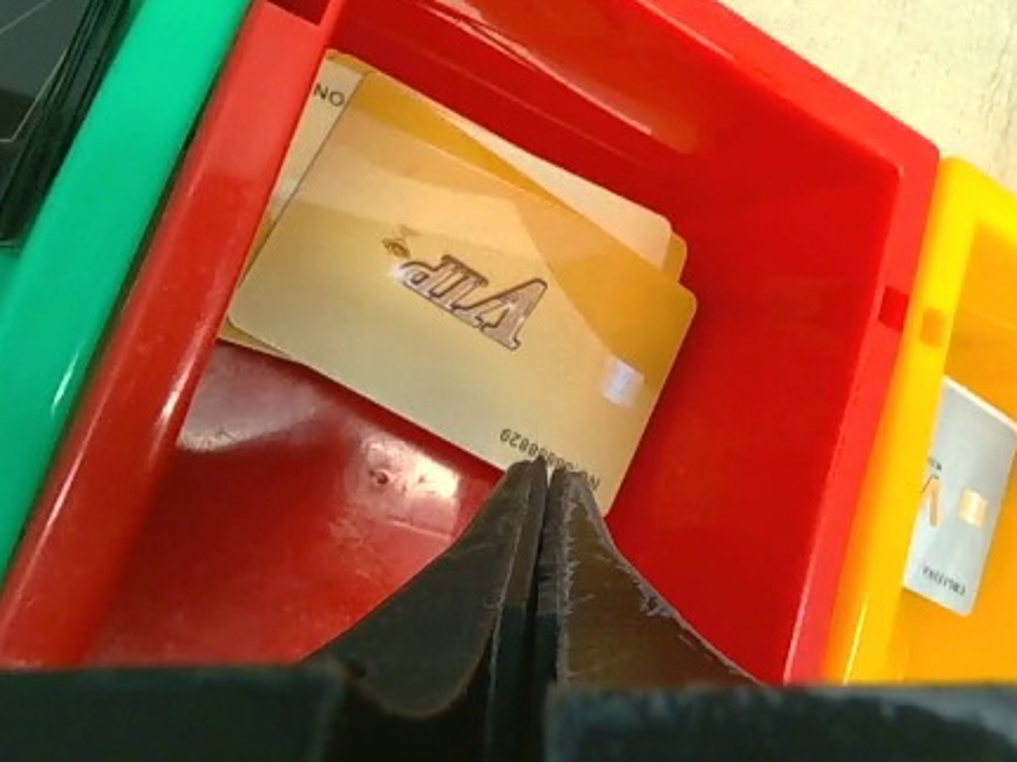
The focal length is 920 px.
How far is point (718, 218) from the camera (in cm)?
20.2
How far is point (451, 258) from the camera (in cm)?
17.7
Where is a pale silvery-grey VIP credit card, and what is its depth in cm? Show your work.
Pixel: (973, 447)
Edges: (939, 605), (983, 402)
Size in the image = sqrt((983 - 939)^2 + (605 - 402)^2) = 208 px
Real size ≈ 5.6 cm
Distance = focal length * real size / size in the image = 920 * 5.6 / 208 = 24.8 cm
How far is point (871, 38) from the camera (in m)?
0.277
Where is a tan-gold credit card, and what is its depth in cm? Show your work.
Pixel: (444, 291)
Edges: (286, 208), (654, 400)
Size in the image = sqrt((654 - 286)^2 + (400 - 208)^2) = 415 px
Real size ≈ 8.4 cm
Distance = focal length * real size / size in the image = 920 * 8.4 / 415 = 18.6 cm
